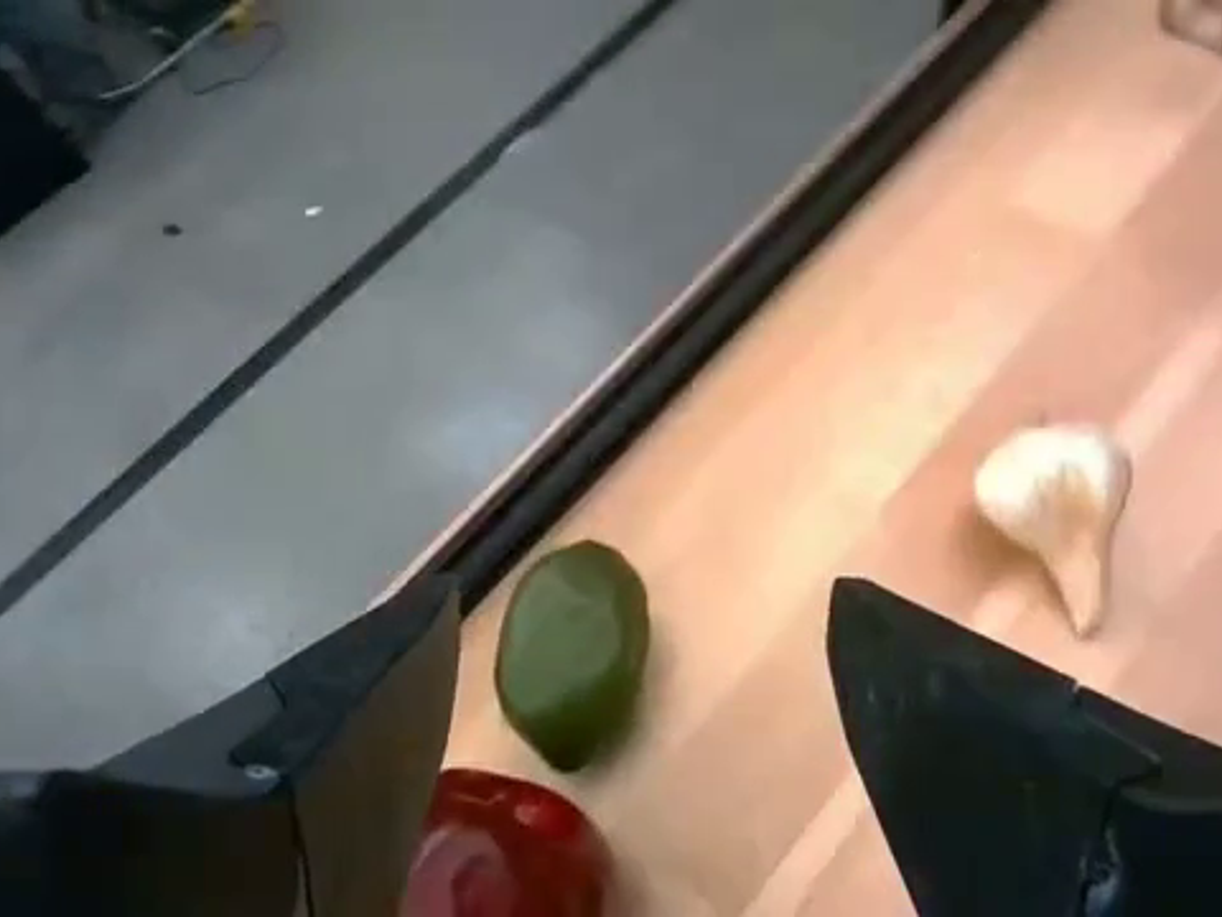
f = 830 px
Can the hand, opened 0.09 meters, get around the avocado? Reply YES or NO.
YES
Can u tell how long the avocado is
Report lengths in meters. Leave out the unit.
0.078
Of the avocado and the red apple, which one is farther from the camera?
avocado
